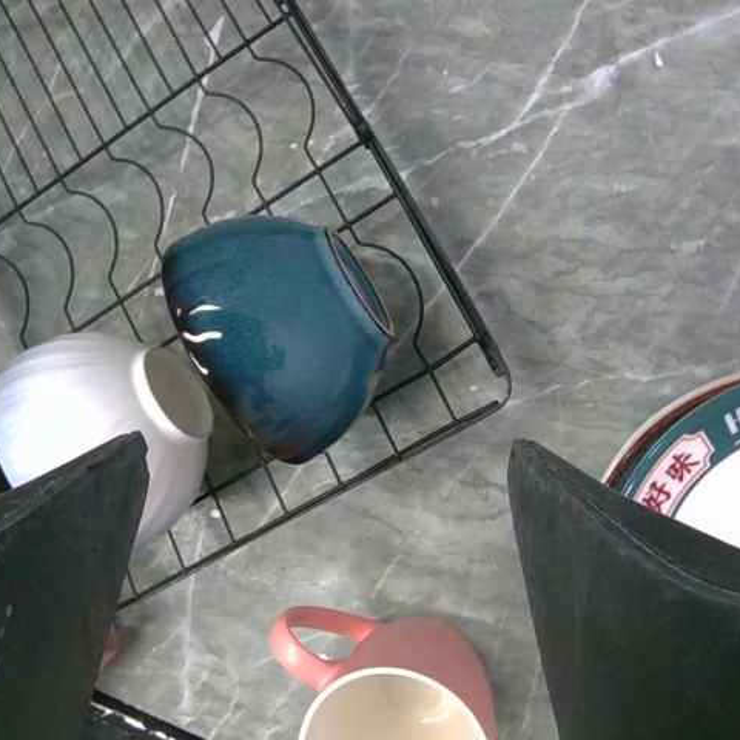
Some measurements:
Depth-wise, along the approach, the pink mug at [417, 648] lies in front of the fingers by 18 millimetres.
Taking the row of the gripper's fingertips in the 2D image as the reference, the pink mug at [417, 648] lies below it.
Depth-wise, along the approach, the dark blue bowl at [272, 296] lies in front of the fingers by 116 millimetres.
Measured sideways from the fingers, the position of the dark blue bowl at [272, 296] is 26 millimetres to the left.
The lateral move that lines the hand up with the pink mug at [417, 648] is 37 millimetres to the right.
